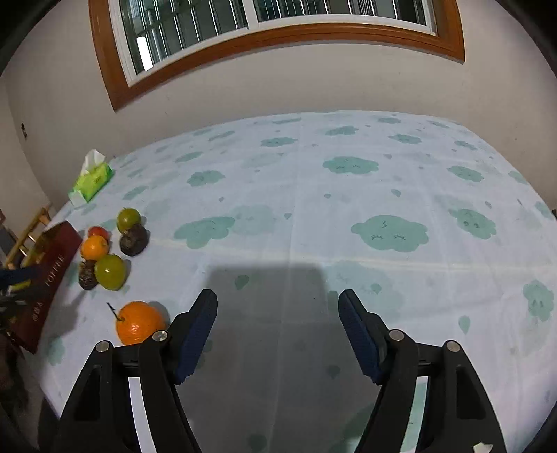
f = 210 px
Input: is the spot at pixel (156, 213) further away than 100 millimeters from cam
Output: Yes.
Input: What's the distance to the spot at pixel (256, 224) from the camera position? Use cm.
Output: 20.3 centimeters.
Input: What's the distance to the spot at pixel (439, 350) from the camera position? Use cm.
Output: 5.9 centimeters.
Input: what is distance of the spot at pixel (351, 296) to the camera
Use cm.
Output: 9.8 centimeters.
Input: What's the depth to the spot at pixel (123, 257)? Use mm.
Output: 206 millimeters.
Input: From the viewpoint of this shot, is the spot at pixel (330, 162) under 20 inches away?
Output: Yes.
